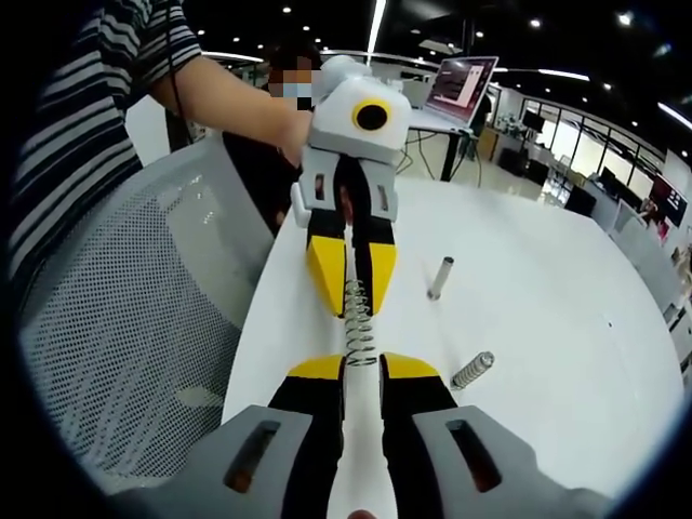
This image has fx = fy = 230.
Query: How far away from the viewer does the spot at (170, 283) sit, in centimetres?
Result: 16.1 cm
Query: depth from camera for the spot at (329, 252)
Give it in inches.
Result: 5.4 in
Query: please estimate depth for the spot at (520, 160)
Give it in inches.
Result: 140.7 in
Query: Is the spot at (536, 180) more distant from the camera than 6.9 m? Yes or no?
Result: no
